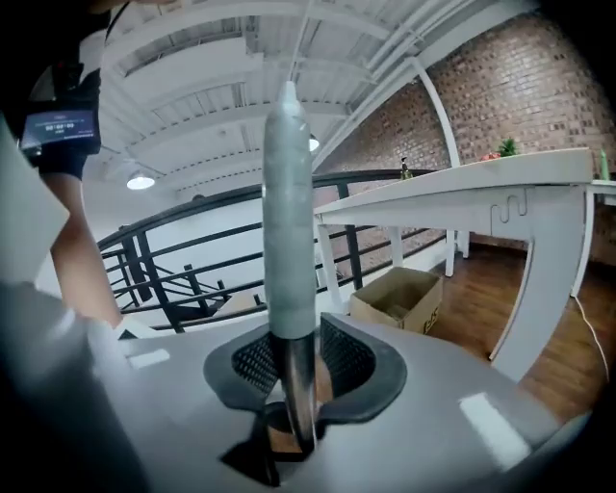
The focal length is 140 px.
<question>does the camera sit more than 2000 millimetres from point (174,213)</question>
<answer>nope</answer>
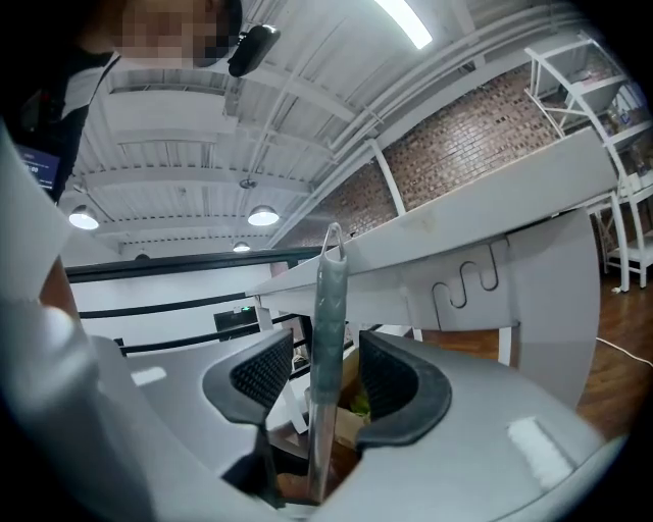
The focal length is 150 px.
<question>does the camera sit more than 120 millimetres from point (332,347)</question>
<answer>nope</answer>
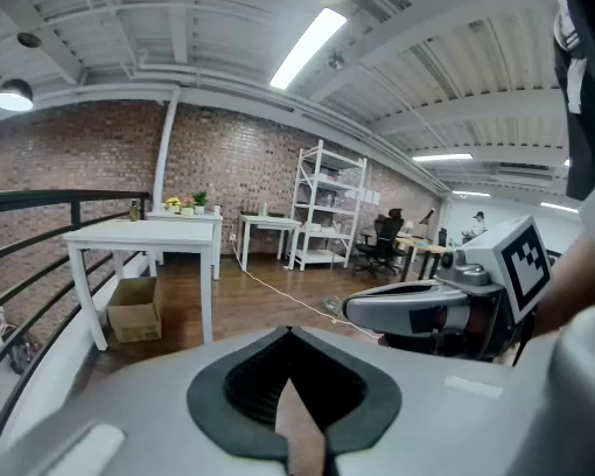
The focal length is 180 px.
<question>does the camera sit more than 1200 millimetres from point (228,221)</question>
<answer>yep</answer>
